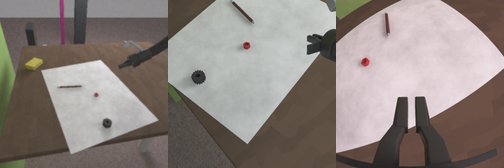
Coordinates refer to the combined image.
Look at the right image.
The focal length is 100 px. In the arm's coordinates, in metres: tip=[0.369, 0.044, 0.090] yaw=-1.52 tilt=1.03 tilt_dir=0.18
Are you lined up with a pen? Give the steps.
Pen: at (387, 24)
Going straight down, the gripper lands at: (421, 106)
Error right in the picture ≈ -0.083 m
Error up in the picture ≈ 0.227 m
Picture right, in the arm's axes = (cos(yaw), sin(yaw)) = (cos(-1.52), sin(-1.52)) = (0.051, -0.999)
Picture up, in the arm's axes = (-sin(yaw), cos(yaw)) = (0.999, 0.051)
Move = error right * picture right + error up * picture up = -0.083 * (0.051, -0.999) + 0.227 * (0.999, 0.051) = (0.223, 0.094) m
Goal = tip + move = (0.369, 0.044) + (0.223, 0.094) = (0.592, 0.138) m
Distance to move = sqrt(0.223^2 + 0.094^2) = 0.242 m
Lined up (within 0.02 m)? 0.242 >= 0.02, so no
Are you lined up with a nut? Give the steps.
Nut: at (364, 61)
Going straight down, the gripper lands at: (421, 106)
Error right in the picture ≈ -0.138 m
Error up in the picture ≈ 0.116 m
Picture right, in the arm's axes = (cos(yaw), sin(yaw)) = (cos(-1.52), sin(-1.52)) = (0.051, -0.999)
Picture up, in the arm's axes = (-sin(yaw), cos(yaw)) = (0.999, 0.051)
Move = error right * picture right + error up * picture up = -0.138 * (0.051, -0.999) + 0.116 * (0.999, 0.051) = (0.109, 0.144) m
Goal = tip + move = (0.369, 0.044) + (0.109, 0.144) = (0.478, 0.188) m
Distance to move = sqrt(0.109^2 + 0.144^2) = 0.181 m
Lined up (within 0.02 m)? 0.181 >= 0.02, so no
